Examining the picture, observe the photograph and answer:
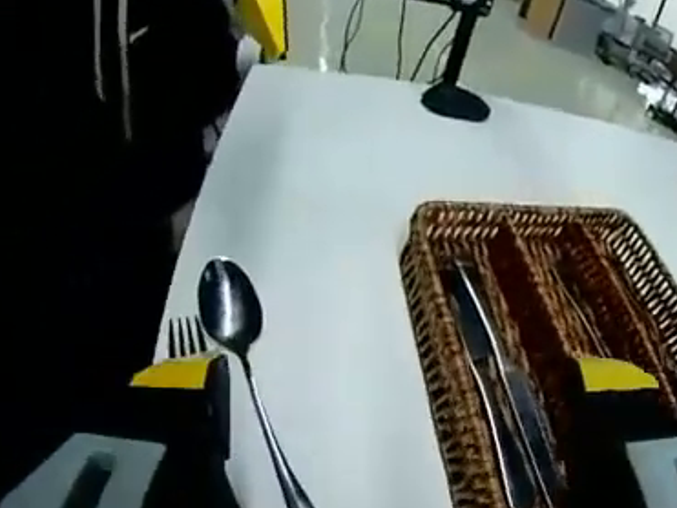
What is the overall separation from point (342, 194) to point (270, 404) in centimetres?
20.7

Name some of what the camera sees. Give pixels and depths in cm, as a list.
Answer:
- spoon (256, 401): 22.4 cm

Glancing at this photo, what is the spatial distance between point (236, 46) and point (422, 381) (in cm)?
74.5

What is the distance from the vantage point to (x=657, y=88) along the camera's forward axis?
355.1 centimetres

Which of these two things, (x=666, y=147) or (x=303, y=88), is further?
(x=666, y=147)

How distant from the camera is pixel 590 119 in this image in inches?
22.82

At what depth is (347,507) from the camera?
0.192 meters

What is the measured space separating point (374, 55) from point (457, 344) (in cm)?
285.6

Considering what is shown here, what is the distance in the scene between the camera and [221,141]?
396 millimetres

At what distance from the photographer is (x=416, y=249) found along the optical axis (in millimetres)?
276

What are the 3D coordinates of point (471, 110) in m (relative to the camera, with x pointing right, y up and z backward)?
(0.186, 0.200, -0.493)

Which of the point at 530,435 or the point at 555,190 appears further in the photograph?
the point at 555,190

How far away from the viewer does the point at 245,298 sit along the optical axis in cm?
25.8

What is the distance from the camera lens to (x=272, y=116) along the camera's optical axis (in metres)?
0.439

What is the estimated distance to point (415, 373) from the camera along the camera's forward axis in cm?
25.4

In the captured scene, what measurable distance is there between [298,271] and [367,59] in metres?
2.680

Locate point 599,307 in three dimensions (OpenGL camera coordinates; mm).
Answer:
(224, -56, -281)

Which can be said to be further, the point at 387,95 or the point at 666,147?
the point at 666,147
